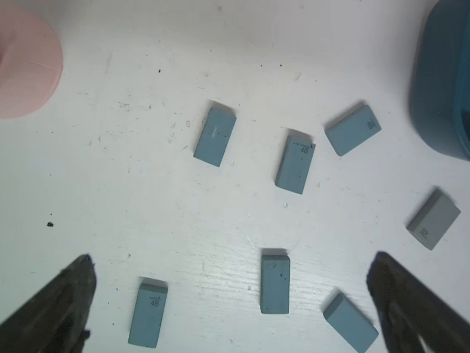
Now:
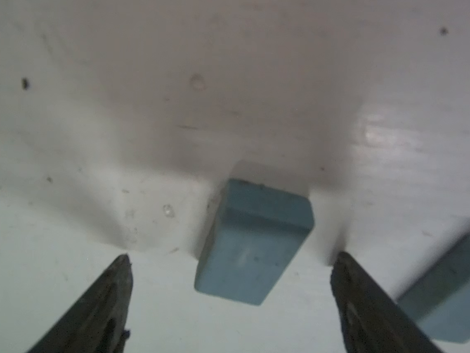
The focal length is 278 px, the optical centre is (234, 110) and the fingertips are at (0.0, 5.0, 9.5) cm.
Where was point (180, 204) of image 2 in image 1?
[192, 120]
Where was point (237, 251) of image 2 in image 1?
[212, 130]
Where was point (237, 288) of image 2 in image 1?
[210, 153]
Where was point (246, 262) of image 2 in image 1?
[215, 135]
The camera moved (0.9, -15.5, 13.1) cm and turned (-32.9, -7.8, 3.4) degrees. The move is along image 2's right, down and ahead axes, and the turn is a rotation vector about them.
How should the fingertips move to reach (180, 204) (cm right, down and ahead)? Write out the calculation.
Same point in image 1: (192, 120)
Lens distortion: small
Without the rotation = (192, 120) rotated by (32.9, 7.8, -3.4) degrees = (223, -53)
Parallax in y = -53 - 204 = -257 px
Pixels from centre = -53 - 110 = -163 px
Depth = (focal length * move down - pixels from centre * move ahead) / parallax = (278 * (-15.5) - (-163) * 13.1) / (-257) = (-4309 - (-2135.3)) / (-257) = -2173.7 / (-257) = 8.5 cm
Right of the camera: about -1.6 cm
Down from the camera: about 2.7 cm
From the fingertips = (right, down, depth) - fingertips = (-1.6, 2.7, 8.5) - (0.0, 5.0, 9.5) = (-1.6, -2.3, -1.0) cm
Between the fingers? no
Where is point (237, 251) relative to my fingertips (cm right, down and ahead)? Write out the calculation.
Same point in image 1: (212, 130)
Lens distortion: small
Without the rotation = (212, 130) rotated by (32.9, 7.8, -3.4) degrees = (247, -43)
Parallax in y = -43 - 251 = -294 px
Pixels from centre = -43 - 110 = -153 px
Depth = (focal length * move down - pixels from centre * move ahead) / parallax = (278 * (-15.5) - (-153) * 13.1) / (-294) = (-4309 - (-2004.3)) / (-294) = -2304.7 / (-294) = 7.8 cm
Right of the camera: about 0.1 cm
Down from the camera: about 3.7 cm
From the fingertips = (right, down, depth) - fingertips = (0.1, 3.7, 7.8) - (0.0, 5.0, 9.5) = (0.1, -1.3, -1.7) cm
Between the fingers? no
